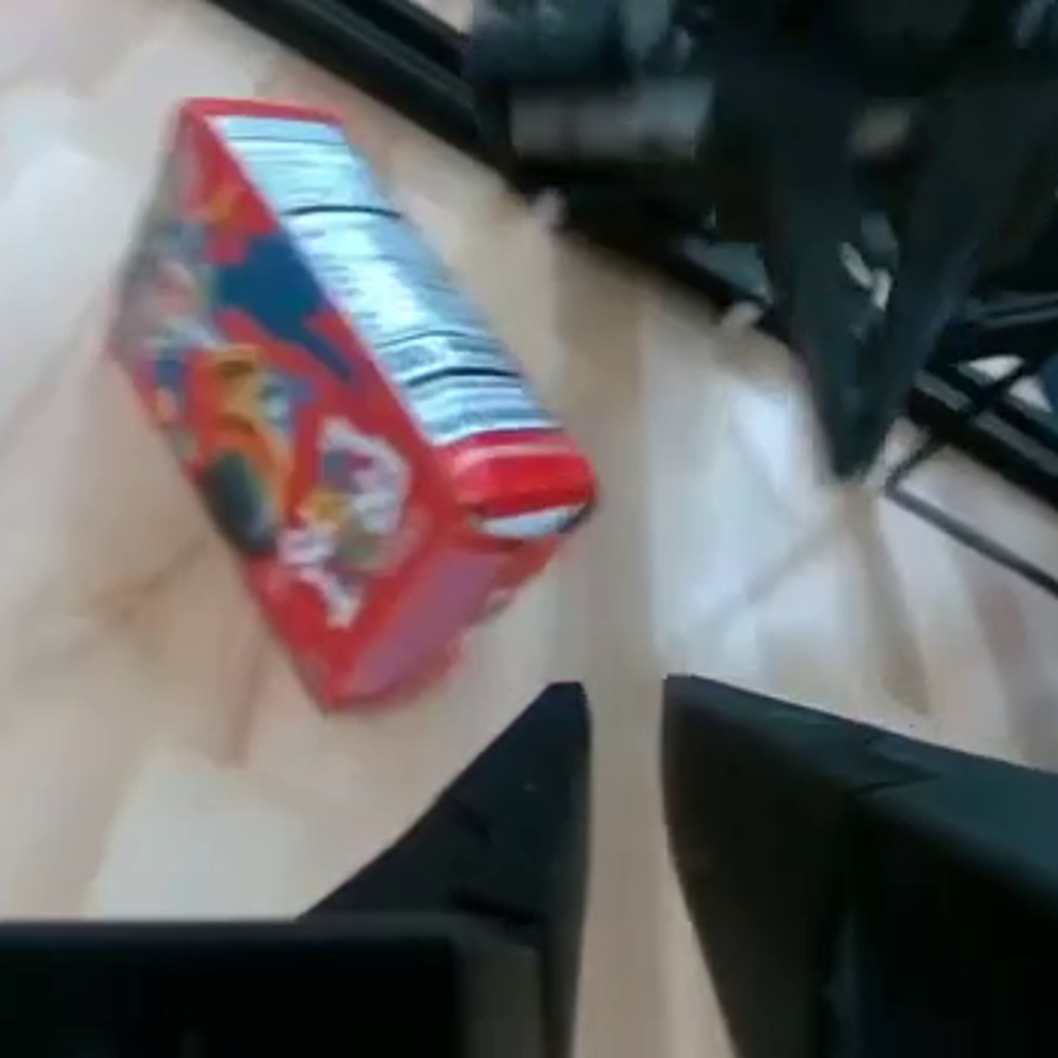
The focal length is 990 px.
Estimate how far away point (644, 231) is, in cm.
45.9
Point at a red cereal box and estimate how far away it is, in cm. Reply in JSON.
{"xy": [334, 359], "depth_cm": 20.4}
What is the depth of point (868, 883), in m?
0.059
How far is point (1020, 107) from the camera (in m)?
0.194
